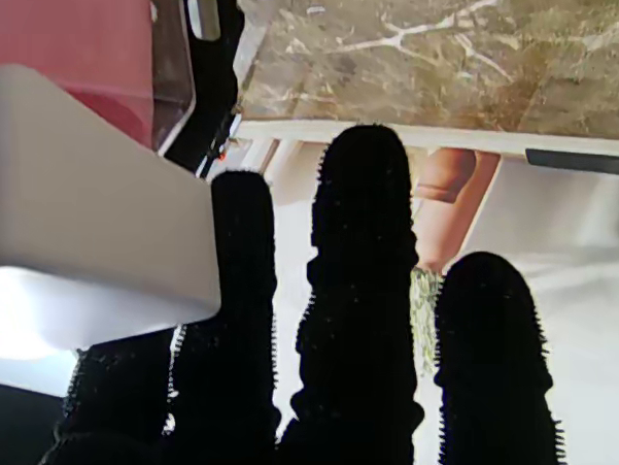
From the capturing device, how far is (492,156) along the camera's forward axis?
0.728 m

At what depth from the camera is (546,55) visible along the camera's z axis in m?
0.445

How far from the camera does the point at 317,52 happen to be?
0.570m

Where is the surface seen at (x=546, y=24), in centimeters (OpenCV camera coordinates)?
(14.6, -13.3, 40.8)

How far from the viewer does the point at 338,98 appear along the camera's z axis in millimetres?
684

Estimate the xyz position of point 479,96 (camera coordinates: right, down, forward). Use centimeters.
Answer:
(14.4, -12.0, 55.0)

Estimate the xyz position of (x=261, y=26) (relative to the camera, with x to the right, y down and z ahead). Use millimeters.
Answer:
(-50, -202, 563)

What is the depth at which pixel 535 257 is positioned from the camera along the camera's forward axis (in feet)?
2.125

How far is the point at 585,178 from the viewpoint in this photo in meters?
0.644

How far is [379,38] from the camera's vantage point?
503 mm

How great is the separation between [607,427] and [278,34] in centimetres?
45.7

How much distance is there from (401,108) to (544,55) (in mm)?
208

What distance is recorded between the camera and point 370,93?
0.632m

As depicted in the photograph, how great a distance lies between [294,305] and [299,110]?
0.928ft

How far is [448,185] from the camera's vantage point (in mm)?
755
